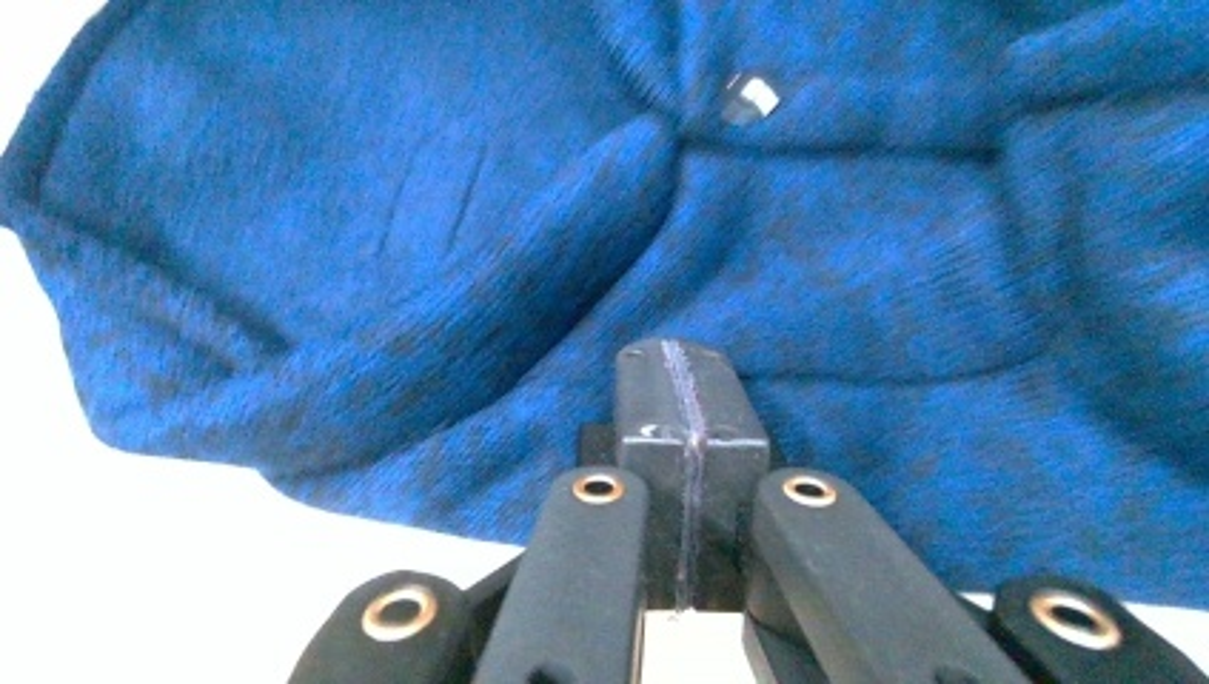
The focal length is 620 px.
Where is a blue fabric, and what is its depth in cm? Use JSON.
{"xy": [363, 206], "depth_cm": 14.7}
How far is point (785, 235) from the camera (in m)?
0.14
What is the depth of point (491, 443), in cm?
10.5
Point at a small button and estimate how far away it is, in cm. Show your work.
Location: (754, 98)
Opposite edges: (725, 99), (779, 99)
Size in the image = 779 - 725 = 54 px
Real size: about 1.2 cm
Distance from the camera = focal length * real size / size in the image = 620 * 1.2 / 54 = 13.8 cm
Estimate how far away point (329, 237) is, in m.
0.14
